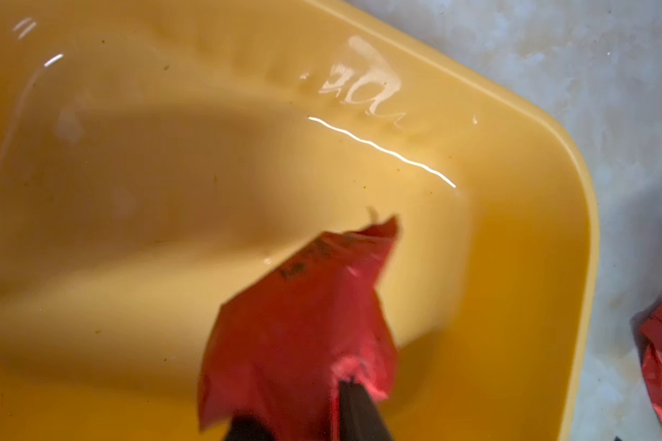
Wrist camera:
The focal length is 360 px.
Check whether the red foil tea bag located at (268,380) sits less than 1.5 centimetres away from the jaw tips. No
